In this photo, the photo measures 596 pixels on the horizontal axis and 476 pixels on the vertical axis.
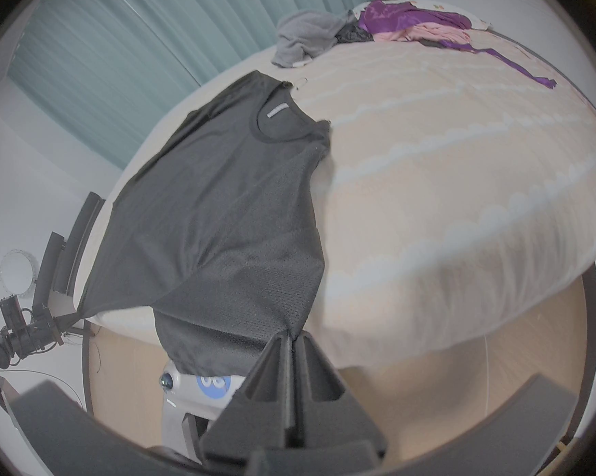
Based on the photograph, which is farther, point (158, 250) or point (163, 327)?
point (158, 250)

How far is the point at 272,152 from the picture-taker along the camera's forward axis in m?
0.167

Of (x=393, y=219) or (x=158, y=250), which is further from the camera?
(x=158, y=250)

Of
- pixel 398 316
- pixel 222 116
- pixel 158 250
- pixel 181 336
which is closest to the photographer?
pixel 398 316

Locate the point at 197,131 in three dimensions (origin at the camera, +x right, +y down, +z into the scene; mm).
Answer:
(-211, -230, 309)

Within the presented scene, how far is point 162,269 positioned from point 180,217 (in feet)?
0.209

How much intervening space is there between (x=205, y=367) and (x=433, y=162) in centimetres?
24.2

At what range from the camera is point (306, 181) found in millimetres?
128

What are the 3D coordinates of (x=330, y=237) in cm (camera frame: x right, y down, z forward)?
(2.1, 0.0, 11.3)

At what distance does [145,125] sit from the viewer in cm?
128.5

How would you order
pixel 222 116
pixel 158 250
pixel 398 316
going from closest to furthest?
pixel 398 316, pixel 158 250, pixel 222 116

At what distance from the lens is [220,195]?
16.9 cm

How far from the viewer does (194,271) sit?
139mm

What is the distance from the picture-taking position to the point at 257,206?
0.138m

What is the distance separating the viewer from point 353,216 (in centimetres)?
11.4

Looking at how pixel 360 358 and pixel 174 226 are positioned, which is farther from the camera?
pixel 174 226

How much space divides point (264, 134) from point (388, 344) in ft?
0.768

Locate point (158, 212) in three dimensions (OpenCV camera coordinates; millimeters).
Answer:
(-202, -38, 212)

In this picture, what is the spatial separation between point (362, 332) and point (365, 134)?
6.14 inches

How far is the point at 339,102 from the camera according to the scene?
0.585ft

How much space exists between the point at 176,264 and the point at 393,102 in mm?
282

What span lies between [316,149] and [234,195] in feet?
0.279

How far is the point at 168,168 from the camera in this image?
27.2cm
